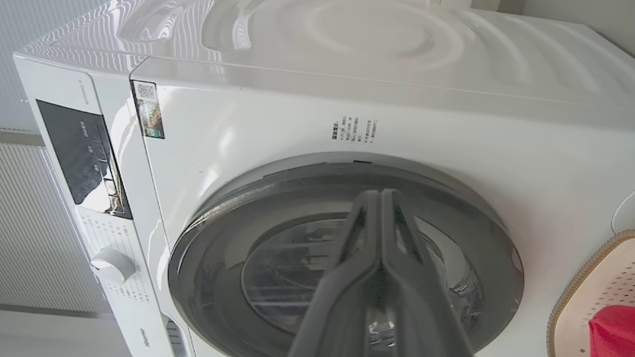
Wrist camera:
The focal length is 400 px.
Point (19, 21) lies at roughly 50.4 inches from the camera.
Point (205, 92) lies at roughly 15.9 inches from the camera.
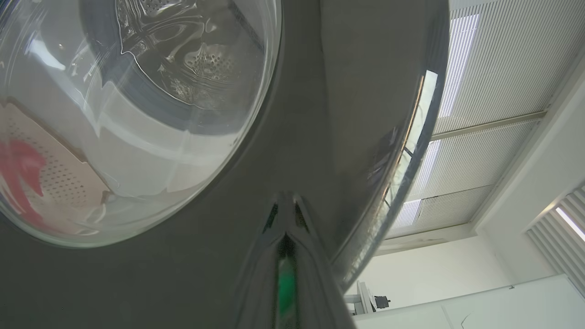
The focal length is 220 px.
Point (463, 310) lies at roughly 50.8 inches from the camera.
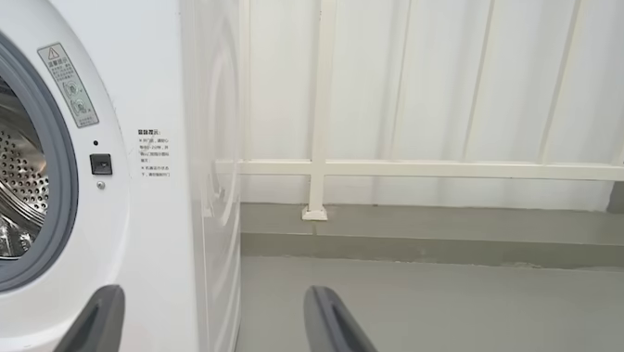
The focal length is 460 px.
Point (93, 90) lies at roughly 16.5 inches from the camera.
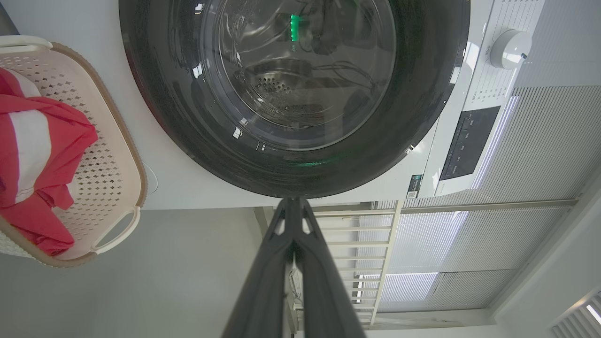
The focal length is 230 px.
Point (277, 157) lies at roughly 17.4 inches from the camera.
